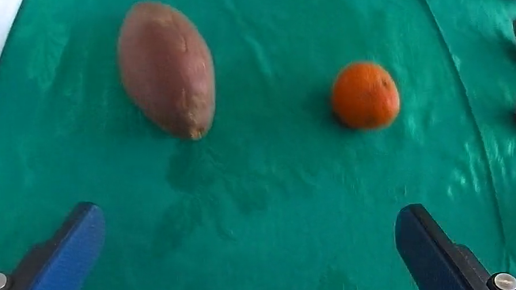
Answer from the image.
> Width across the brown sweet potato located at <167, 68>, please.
0.038 m
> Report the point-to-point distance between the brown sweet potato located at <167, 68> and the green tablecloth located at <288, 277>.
0.093 m
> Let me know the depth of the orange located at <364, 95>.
0.153 m
